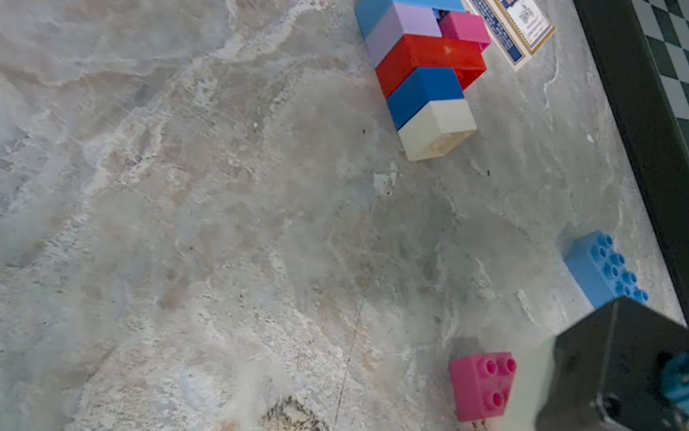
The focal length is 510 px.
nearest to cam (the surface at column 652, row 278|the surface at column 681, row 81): The surface at column 652, row 278
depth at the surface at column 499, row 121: 39 cm
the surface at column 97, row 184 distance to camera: 22 cm
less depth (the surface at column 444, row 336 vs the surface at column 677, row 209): The surface at column 444, row 336
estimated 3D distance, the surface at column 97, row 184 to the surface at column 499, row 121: 28 cm
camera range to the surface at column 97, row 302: 20 cm
